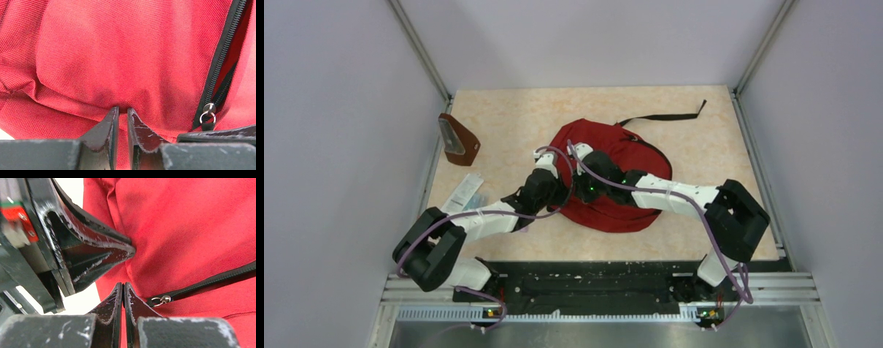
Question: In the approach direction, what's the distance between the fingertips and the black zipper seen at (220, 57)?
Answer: 2.2 cm

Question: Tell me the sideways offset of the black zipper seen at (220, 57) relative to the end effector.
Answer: Right by 7.8 cm

